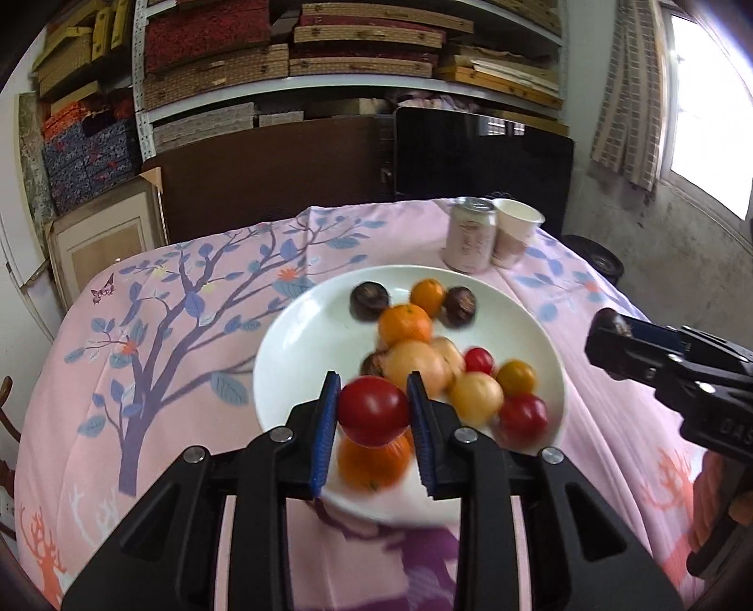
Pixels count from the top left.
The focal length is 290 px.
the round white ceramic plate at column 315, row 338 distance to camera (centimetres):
26.7
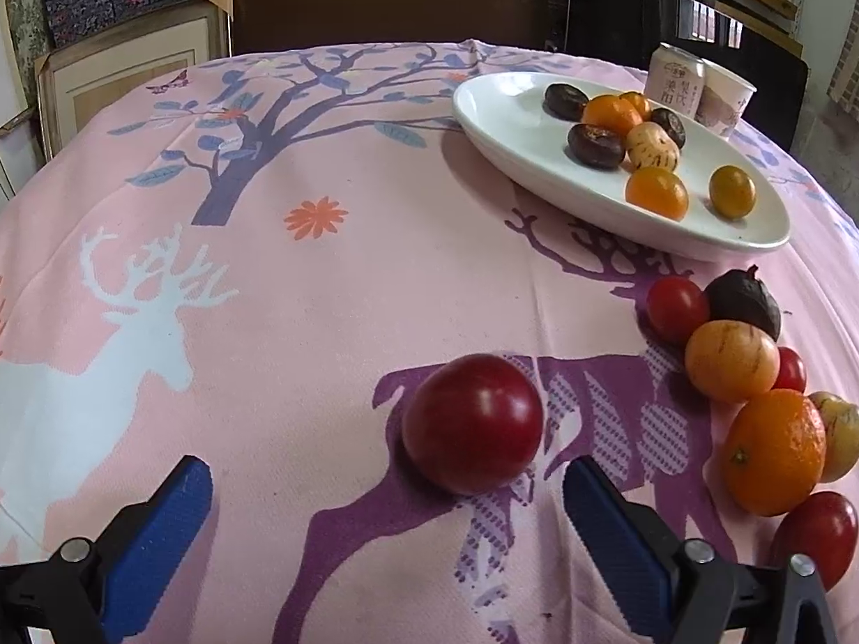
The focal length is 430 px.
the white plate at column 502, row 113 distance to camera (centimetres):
28.7
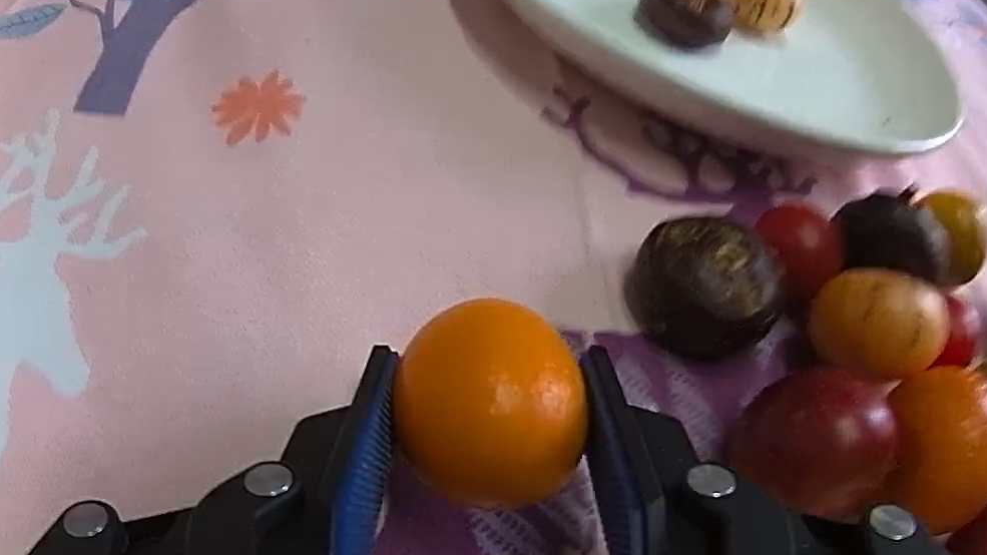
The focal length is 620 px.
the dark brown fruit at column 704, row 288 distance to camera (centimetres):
14.9
